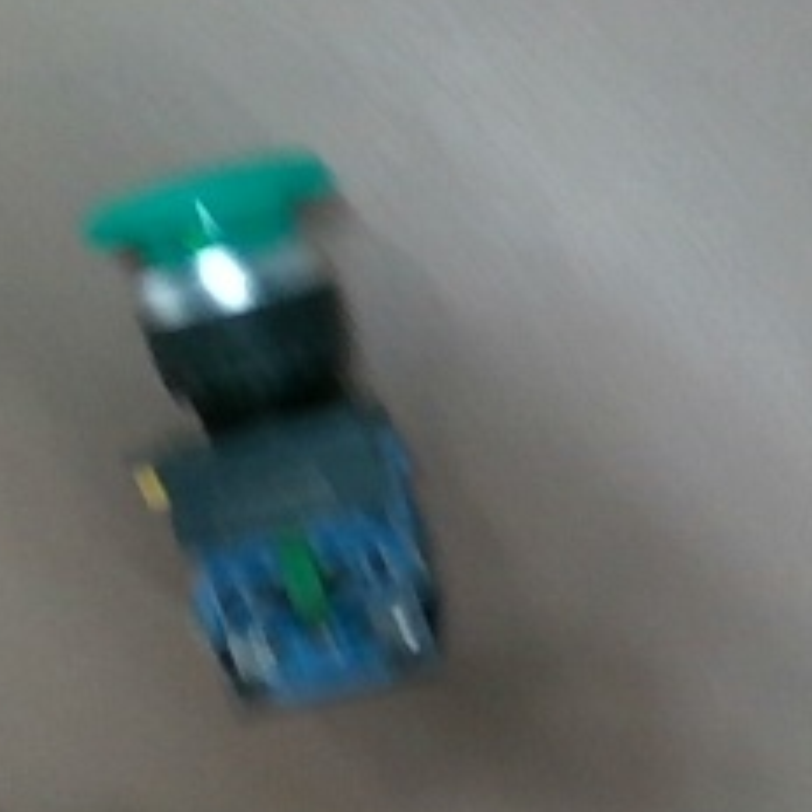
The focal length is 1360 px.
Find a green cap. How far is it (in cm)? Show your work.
Pixel: (243, 201)
Edge pixels: (88, 236), (332, 187)
Span in the image = √((332 − 88)² + (236 − 187)²) = 249 px
Actual span ≈ 3.5 cm
Depth = focal length × actual span / span in the image = 1360 × 3.5 / 249 = 19.1 cm
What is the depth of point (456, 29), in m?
0.213
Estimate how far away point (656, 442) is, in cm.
22.2
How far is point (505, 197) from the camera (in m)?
0.217
